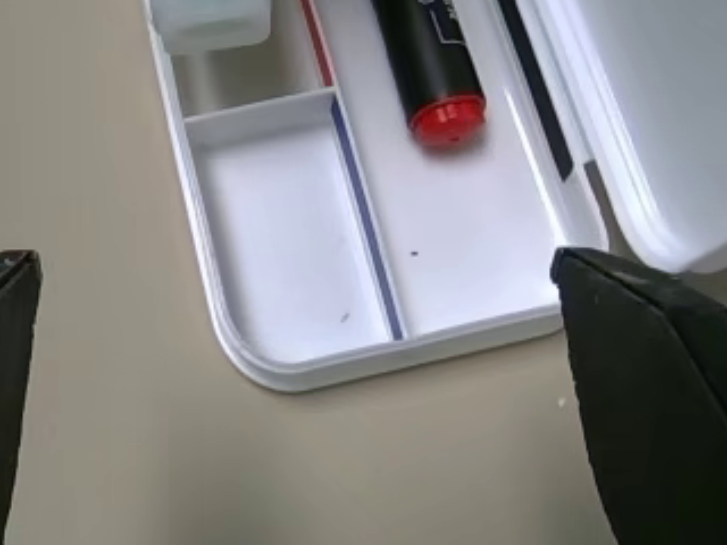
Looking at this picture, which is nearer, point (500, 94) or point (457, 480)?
point (457, 480)

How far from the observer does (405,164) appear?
0.215m

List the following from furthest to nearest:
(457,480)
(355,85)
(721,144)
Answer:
(355,85) > (457,480) > (721,144)

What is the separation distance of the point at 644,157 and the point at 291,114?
0.077 metres

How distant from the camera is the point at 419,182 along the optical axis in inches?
8.43

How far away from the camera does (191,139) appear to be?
209 millimetres

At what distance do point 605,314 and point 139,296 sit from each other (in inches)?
4.69

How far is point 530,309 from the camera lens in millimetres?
200

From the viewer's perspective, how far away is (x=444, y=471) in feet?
0.648

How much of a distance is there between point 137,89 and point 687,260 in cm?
12.9

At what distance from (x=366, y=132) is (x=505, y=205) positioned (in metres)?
0.036

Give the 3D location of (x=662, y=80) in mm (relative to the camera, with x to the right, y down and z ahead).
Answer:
(60, -39, 190)

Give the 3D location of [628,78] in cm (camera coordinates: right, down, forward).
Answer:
(5.6, -4.2, 20.0)

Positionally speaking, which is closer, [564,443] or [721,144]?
[721,144]

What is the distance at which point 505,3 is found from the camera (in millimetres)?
224

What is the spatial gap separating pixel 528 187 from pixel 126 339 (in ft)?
0.326

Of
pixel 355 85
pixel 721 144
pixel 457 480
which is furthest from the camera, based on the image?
pixel 355 85

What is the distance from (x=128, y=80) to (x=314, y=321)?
7.6 centimetres

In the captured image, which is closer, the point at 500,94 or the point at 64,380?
the point at 64,380

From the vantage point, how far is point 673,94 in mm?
188

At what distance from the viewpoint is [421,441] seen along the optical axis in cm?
19.9

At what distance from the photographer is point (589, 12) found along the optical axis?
209 mm

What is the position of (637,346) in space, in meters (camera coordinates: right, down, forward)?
(0.030, 0.008, 0.105)
